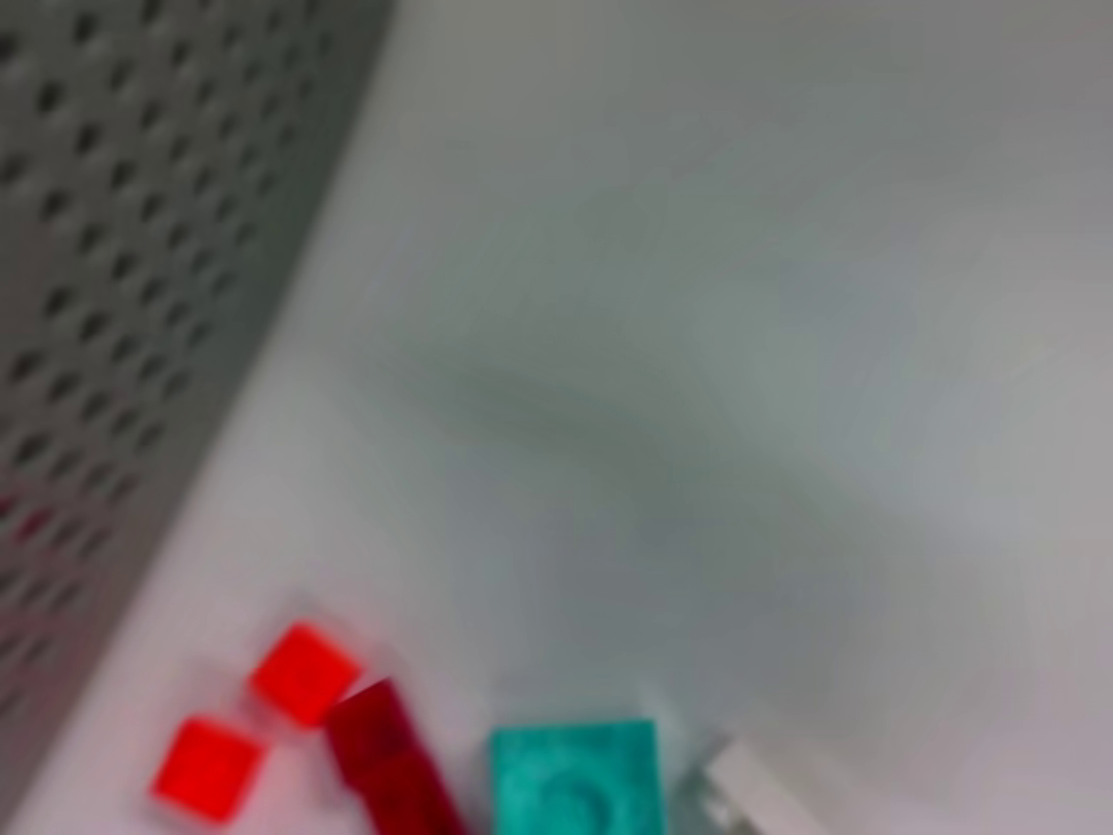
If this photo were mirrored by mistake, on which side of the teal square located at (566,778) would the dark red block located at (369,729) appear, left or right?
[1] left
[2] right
2
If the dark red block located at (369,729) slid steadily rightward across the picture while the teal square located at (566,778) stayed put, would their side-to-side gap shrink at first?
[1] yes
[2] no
1
